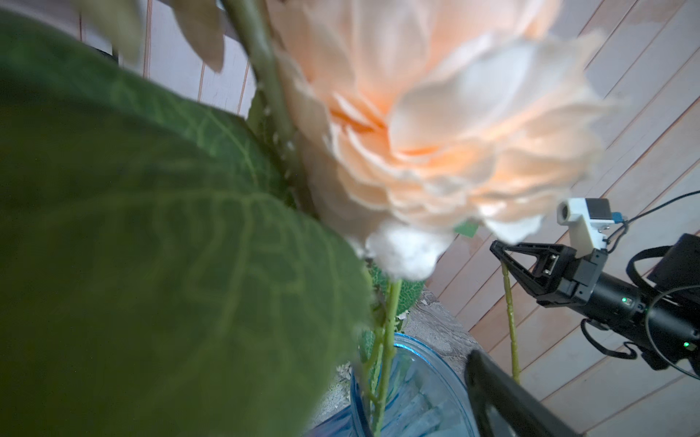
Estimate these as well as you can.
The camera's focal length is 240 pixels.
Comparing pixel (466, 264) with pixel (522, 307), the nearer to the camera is pixel (522, 307).
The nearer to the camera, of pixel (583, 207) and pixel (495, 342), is pixel (583, 207).
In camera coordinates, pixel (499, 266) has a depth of 678mm.
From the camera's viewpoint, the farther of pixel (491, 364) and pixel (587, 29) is pixel (587, 29).
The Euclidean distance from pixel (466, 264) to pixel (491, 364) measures 740mm.
